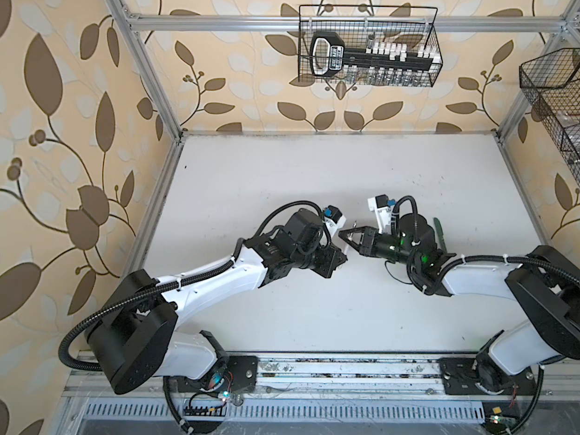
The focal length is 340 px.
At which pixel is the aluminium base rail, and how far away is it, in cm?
(292, 388), 73.8 cm
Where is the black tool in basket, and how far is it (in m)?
(329, 57), 0.854 m
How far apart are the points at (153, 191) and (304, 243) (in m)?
0.70
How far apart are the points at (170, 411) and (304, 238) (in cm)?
46.4
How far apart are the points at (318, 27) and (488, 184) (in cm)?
71.1
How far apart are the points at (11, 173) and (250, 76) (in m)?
0.65
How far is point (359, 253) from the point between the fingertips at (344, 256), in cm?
7.0
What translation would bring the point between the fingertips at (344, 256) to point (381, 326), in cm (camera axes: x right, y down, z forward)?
8.7, 16.5, -0.5
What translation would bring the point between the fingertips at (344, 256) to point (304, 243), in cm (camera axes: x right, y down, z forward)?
-9.1, -6.7, -15.8
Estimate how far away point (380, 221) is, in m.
0.79
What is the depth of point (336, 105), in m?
1.16
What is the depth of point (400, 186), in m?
1.08
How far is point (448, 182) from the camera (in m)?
1.09
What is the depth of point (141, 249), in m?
0.98
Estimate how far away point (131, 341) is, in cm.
42.3
